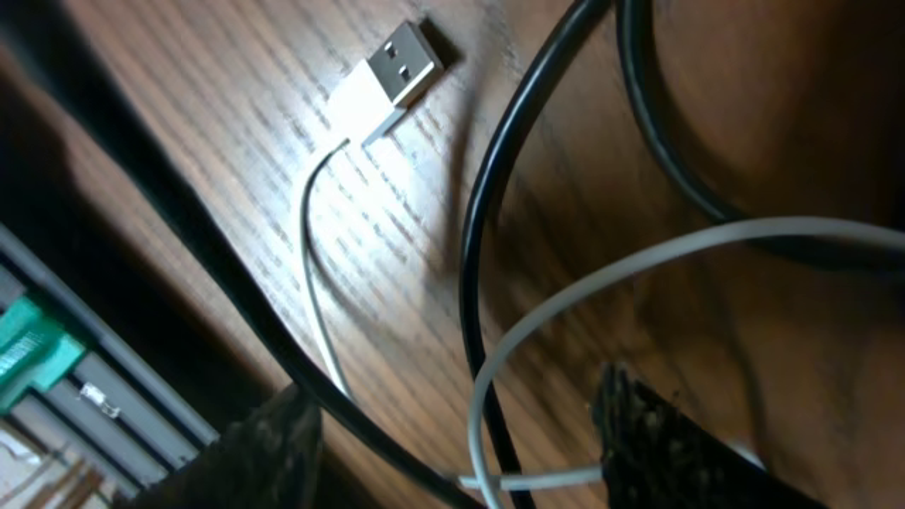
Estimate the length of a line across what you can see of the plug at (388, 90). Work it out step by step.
True size ≈ 1.4 cm
Edges: (360, 62), (406, 108)
Size in pixels = √((406 - 360)² + (108 - 62)²) = 65 px
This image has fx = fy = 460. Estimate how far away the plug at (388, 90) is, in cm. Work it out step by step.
Distance from the camera = focal length · true size / size in pixels = 460 · 1.4 / 65 = 9.9 cm
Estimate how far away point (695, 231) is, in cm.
10.2
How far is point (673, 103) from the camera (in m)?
0.093
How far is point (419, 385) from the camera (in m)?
0.137
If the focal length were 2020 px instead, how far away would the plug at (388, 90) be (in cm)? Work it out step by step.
Distance from the camera = focal length · true size / size in pixels = 2020 · 1.4 / 65 = 43.5 cm
